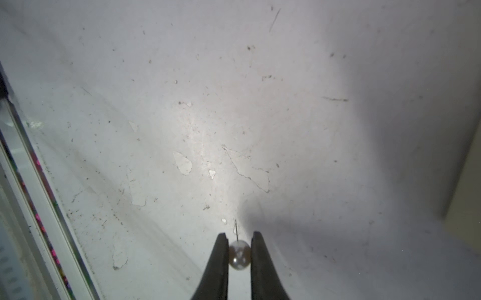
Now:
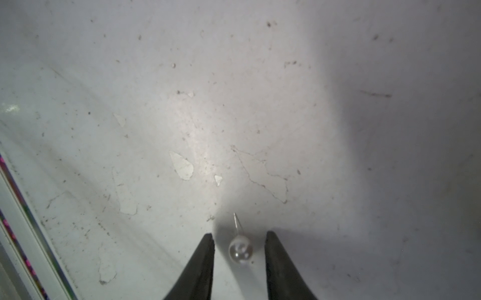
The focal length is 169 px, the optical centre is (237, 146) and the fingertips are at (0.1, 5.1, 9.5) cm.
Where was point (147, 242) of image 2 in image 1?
[153, 230]
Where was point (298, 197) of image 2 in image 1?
[278, 187]
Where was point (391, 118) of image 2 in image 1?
[350, 118]
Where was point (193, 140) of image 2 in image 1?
[192, 141]
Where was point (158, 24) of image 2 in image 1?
[164, 51]
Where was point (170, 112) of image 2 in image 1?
[173, 118]
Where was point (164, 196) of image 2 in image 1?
[168, 189]
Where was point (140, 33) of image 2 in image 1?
[150, 58]
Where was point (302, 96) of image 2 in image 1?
[277, 103]
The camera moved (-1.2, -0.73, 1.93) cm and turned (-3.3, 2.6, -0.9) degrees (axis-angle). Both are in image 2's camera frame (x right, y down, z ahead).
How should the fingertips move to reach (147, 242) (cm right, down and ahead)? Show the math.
In image 1: (153, 230)
Lens distortion: small
With the camera's turn undone = (153, 230) rotated by (3.3, -2.6, 0.9) degrees = (144, 219)
Shift in y = 219 − 242 = -23 px
Pixels from centre = 219 − 146 = 73 px
Depth = (focal length × move down − pixels from centre × move ahead) ÷ shift = (169 × (-0.73) − 73 × 1.93) ÷ (-23) = (-123.37 − 140.89) ÷ (-23) = -264.26 ÷ (-23) = 11.5 cm
Right of the camera ≈ -6.1 cm
Down from the camera ≈ 6.1 cm
From the fingertips = (right, down, depth) − fingertips = (-6.1, 6.1, 11.5) − (0.1, 5.1, 9.5) = (-6.2, 1.0, 2.0) cm
Between the fingers? no
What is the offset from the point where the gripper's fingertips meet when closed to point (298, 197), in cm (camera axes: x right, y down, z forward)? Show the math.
In image 1: (278, 187)
Lens distortion: small
With the camera's turn undone = (278, 187) rotated by (3.3, -2.6, 0.9) degrees = (269, 177)
Shift in x = 269 − 298 = -29 px
Pixels from centre = 269 − 237 = 32 px
Depth = (focal length × move right − pixels from centre × move ahead) ÷ shift = (169 × (-1.2) − 32 × 1.93) ÷ (-29) = (-202.8 − 61.76) ÷ (-29) = -264.56 ÷ (-29) = 9.1 cm
Right of the camera ≈ 3.3 cm
Down from the camera ≈ 2.6 cm
From the fingertips = (right, down, depth) − fingertips = (3.3, 2.6, 9.1) − (0.1, 5.1, 9.5) = (3.2, -2.5, -0.4) cm
Between the fingers? no
